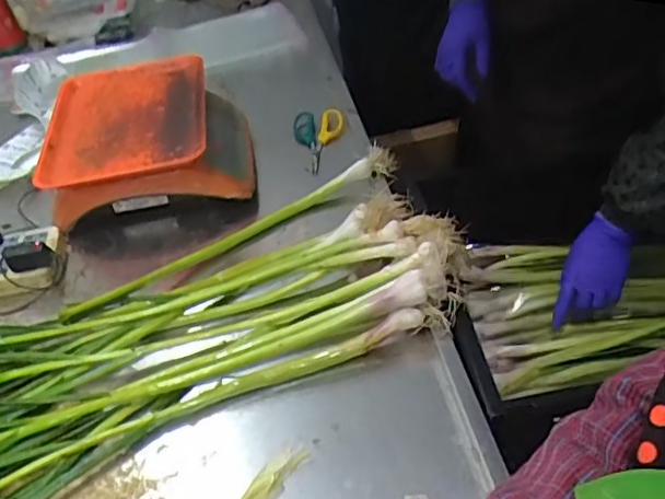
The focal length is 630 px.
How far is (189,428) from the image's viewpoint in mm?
680

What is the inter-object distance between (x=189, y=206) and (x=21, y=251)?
228 millimetres

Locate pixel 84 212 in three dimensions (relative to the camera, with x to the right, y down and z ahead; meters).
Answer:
(-0.357, -0.053, 0.911)

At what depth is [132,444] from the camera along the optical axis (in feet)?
2.208

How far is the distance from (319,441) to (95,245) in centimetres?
47.1

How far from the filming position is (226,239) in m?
0.843

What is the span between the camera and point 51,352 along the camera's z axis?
736 millimetres

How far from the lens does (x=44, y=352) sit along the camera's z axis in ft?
2.423

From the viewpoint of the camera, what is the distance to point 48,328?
2.500ft

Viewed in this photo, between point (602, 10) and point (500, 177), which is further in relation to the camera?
point (500, 177)

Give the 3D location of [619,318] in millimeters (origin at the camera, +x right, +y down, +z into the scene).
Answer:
(392, 95, 863)

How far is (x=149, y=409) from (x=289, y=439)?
0.158 meters

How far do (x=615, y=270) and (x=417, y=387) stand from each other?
0.307 m

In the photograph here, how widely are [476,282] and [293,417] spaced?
355 millimetres

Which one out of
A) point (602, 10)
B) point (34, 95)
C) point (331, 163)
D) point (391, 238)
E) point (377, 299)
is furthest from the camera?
point (34, 95)

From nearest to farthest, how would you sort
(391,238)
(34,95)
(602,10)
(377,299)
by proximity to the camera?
(602,10) < (377,299) < (391,238) < (34,95)

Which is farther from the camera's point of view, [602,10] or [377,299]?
[377,299]

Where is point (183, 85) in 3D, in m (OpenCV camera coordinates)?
(-0.235, -0.257, 0.996)

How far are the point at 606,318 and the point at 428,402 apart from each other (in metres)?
0.307

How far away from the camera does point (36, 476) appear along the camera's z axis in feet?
2.132

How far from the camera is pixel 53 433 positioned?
2.222ft

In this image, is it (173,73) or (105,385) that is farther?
(173,73)

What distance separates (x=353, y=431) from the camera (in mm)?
665
